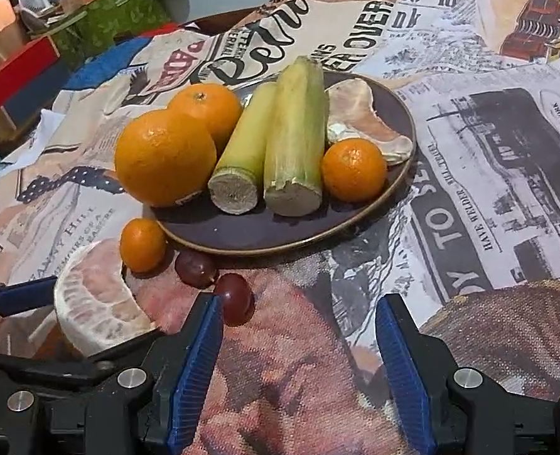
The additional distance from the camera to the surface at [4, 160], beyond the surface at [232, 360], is 62.9 cm.
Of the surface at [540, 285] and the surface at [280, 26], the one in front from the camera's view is the surface at [540, 285].
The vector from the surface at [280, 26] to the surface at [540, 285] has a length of 47.6 cm.
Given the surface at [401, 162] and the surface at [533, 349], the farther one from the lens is the surface at [401, 162].
